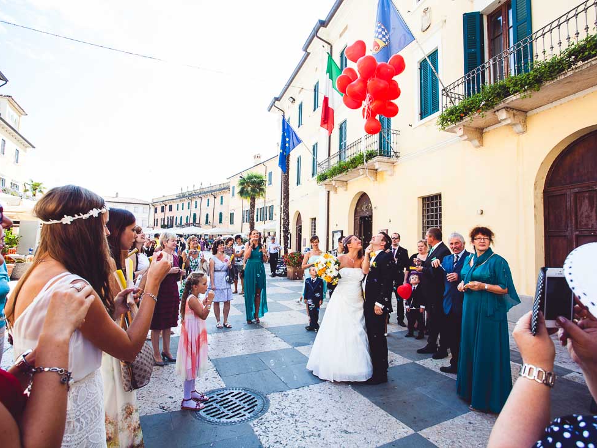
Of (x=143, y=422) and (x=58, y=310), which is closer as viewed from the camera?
(x=58, y=310)

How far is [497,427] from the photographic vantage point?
104 cm

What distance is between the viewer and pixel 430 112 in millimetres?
9955

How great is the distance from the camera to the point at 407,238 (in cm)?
1082

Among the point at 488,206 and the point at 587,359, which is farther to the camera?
the point at 488,206

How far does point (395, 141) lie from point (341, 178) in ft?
11.5

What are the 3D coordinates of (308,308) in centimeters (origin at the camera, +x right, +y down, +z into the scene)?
(22, 179, 679)

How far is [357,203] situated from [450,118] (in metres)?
7.16

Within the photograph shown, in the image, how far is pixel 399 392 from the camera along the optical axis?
12.6ft

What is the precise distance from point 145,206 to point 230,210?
45.2m

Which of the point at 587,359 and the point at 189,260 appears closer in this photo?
the point at 587,359

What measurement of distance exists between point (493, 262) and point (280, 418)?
2.94 metres

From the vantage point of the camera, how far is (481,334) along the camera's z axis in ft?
11.7

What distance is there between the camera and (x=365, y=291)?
4496mm

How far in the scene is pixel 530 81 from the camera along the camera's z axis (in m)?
6.20

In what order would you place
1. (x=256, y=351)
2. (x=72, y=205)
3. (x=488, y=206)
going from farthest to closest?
(x=488, y=206), (x=256, y=351), (x=72, y=205)

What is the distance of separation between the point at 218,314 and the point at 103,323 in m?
5.61

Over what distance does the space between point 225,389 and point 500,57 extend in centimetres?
942

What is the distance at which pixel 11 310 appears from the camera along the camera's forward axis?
1588 mm

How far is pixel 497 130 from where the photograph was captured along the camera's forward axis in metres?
7.80

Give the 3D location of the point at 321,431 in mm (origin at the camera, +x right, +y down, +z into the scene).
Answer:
(223, 1992, 3067)

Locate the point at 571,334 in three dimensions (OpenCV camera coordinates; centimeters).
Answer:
(102, 41, 115)

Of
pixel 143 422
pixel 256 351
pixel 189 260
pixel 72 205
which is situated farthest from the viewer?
pixel 189 260
